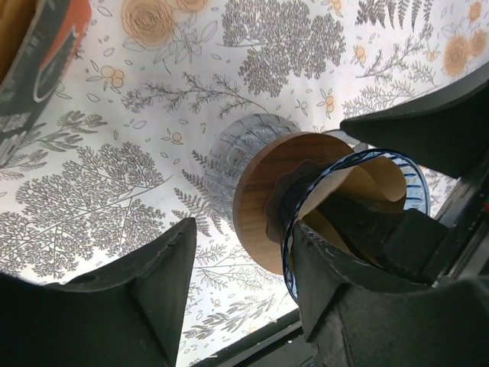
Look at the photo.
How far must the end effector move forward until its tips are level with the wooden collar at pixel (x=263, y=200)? 3 cm
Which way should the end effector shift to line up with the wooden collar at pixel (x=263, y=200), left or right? right
